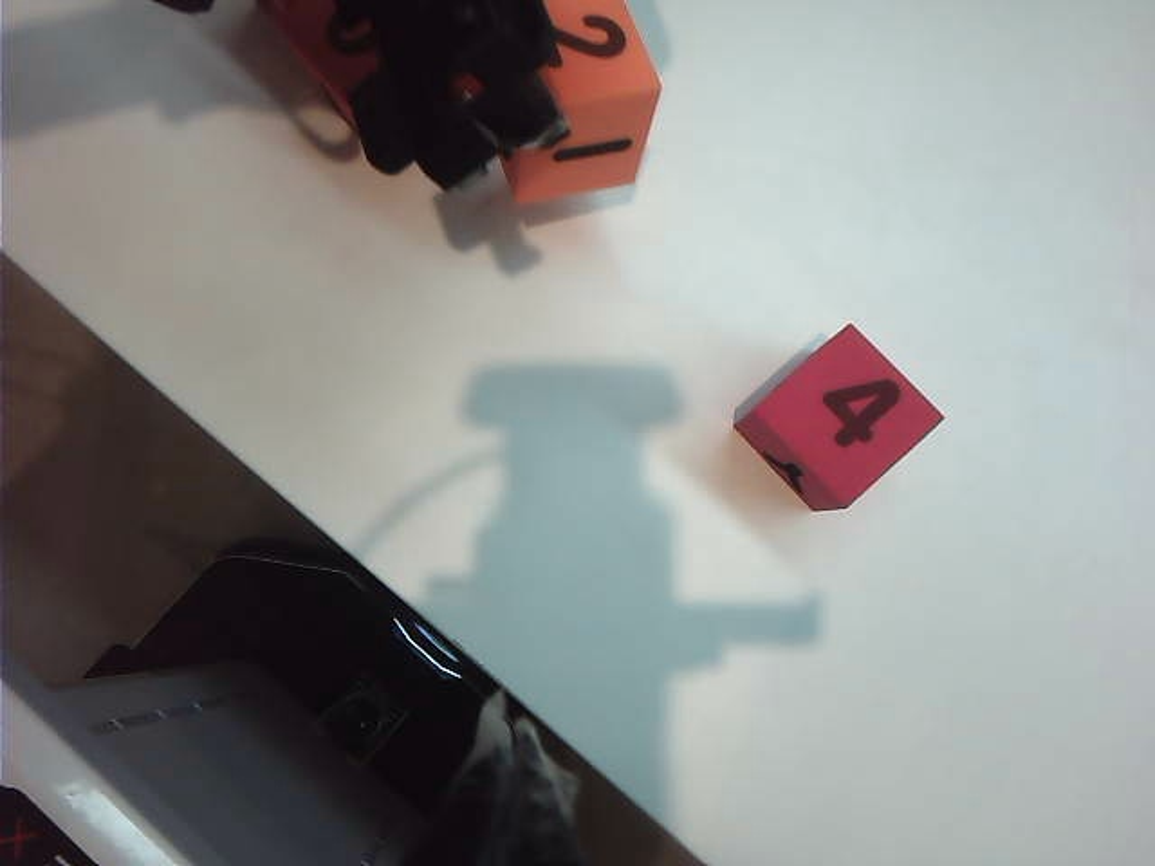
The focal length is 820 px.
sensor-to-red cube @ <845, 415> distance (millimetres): 307
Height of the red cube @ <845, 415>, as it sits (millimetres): 50
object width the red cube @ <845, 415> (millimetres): 61
